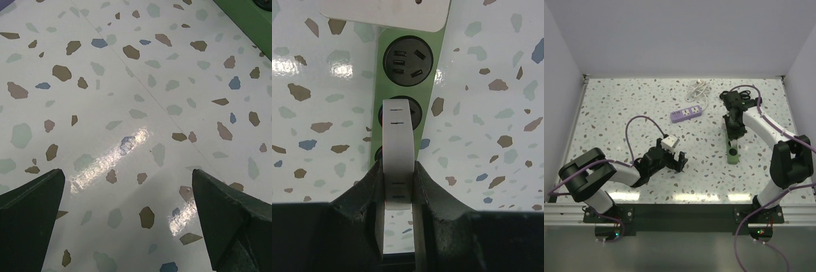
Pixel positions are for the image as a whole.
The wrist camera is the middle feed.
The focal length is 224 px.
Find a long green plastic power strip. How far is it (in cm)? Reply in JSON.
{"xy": [431, 40], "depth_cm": 15.6}
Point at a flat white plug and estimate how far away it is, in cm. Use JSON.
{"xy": [398, 125], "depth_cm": 12.4}
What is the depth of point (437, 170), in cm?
27.0
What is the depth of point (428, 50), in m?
0.158
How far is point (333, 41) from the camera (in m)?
0.175
